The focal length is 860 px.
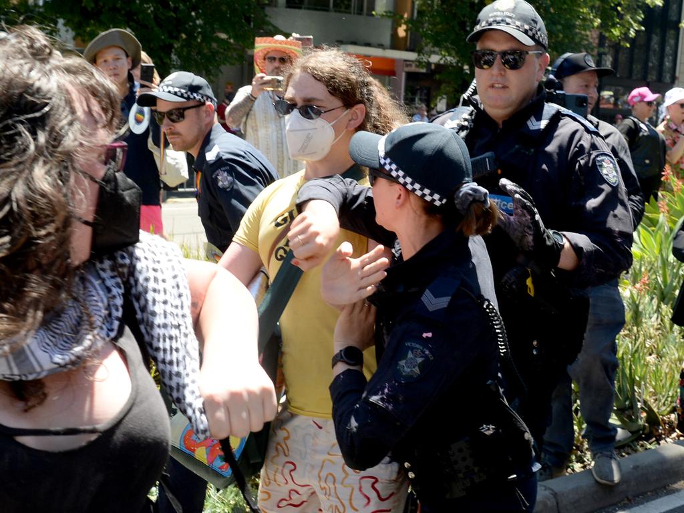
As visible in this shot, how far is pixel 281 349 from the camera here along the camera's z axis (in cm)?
282

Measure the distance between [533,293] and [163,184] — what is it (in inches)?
148

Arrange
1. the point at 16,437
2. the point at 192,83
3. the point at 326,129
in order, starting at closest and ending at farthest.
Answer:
the point at 16,437, the point at 326,129, the point at 192,83

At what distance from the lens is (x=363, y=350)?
2.54 m

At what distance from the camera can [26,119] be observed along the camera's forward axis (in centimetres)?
140

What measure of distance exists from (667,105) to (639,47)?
29710 mm

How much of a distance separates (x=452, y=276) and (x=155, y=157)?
389 centimetres

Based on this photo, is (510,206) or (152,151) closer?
(510,206)

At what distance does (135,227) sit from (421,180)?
94 cm

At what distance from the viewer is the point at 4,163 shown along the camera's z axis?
4.48 ft

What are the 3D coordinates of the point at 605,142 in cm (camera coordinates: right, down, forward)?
(99, -43, 324)

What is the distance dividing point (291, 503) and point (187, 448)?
0.40m

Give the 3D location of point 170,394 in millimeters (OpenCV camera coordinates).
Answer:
(-325, 262, 1630)

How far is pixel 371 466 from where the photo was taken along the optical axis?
2.27m

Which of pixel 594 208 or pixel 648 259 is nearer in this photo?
pixel 594 208

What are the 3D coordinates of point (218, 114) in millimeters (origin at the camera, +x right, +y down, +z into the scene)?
(-2697, -3106, 18797)

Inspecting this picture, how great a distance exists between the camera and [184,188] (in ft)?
57.6

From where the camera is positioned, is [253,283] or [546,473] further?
[546,473]

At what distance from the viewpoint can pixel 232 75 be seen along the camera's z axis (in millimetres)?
25969

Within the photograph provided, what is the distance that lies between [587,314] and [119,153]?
2.04 m

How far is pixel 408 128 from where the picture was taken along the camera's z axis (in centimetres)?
238

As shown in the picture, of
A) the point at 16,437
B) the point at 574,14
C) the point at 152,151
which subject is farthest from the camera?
the point at 574,14

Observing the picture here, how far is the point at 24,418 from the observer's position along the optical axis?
55.1 inches
